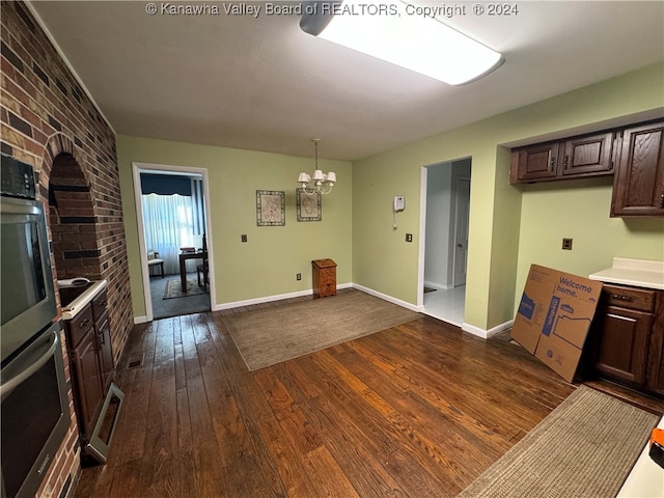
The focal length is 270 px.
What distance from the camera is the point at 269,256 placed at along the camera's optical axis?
14.4ft

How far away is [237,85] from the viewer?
2.09m

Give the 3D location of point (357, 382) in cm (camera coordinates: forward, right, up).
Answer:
(230, 21, -113)

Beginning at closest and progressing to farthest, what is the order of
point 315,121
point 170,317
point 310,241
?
point 315,121, point 170,317, point 310,241

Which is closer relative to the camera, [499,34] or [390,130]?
[499,34]

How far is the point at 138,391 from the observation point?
219cm

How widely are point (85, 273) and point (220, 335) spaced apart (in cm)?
149

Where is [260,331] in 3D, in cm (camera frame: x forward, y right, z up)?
(332, -87, -101)

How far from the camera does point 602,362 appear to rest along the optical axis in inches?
86.7

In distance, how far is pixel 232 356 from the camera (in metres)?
2.73

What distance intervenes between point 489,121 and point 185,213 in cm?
649

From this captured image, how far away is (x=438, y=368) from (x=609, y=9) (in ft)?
8.46

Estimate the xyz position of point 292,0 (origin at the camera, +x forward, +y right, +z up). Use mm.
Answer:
(1317, -193, 1203)

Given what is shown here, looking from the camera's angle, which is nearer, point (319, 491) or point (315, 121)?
point (319, 491)

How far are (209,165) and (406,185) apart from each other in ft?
9.12

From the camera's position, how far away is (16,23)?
1.23 m

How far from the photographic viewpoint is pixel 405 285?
160 inches

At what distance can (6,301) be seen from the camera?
3.10 ft

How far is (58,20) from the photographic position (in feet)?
4.57

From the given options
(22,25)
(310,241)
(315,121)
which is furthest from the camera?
(310,241)

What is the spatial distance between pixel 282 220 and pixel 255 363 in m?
2.41

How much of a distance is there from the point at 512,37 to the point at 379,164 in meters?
2.81

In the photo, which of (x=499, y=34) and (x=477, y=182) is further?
(x=477, y=182)
